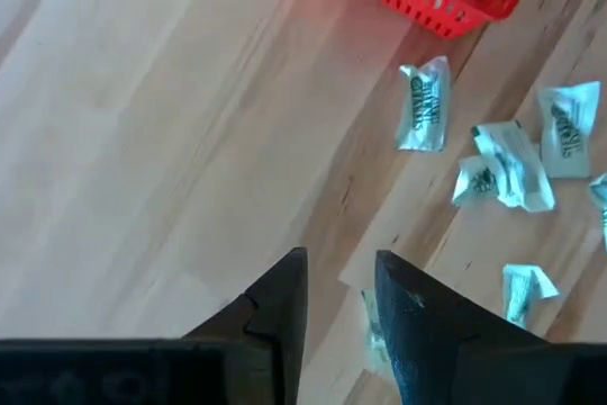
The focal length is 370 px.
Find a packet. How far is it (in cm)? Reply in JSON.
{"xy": [424, 122], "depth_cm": 23.3}
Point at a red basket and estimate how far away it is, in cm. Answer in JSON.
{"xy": [451, 17], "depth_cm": 20.8}
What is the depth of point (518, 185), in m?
0.225
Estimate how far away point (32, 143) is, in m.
0.243
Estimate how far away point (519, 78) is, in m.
0.239
